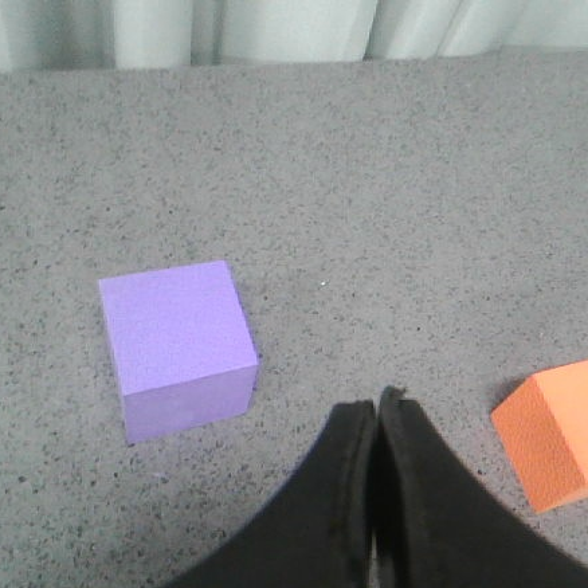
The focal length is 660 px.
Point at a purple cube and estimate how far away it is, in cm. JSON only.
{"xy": [183, 355], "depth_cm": 30.0}
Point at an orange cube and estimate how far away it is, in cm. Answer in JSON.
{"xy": [583, 428], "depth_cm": 33.2}
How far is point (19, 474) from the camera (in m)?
0.312
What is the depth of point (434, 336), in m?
0.414
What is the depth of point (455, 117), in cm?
53.5
